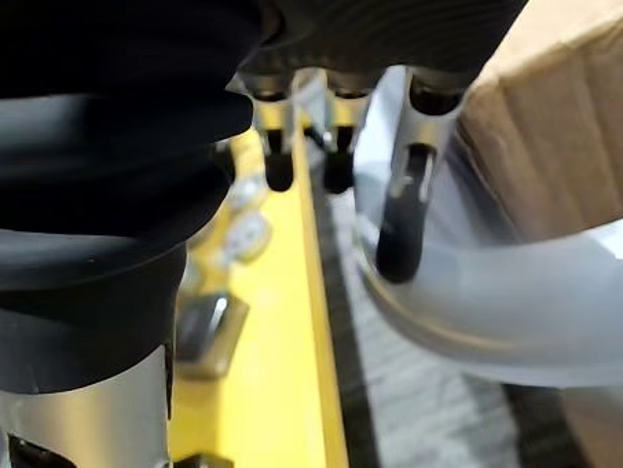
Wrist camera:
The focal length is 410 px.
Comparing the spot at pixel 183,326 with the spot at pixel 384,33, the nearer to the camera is the spot at pixel 384,33.
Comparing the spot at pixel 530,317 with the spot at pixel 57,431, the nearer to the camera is the spot at pixel 57,431.
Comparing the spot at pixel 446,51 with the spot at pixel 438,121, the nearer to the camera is the spot at pixel 446,51.
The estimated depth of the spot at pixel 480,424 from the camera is 54 centimeters.
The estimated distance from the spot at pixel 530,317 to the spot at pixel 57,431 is 11 centimeters.
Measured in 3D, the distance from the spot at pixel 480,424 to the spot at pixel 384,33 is 58 centimeters.
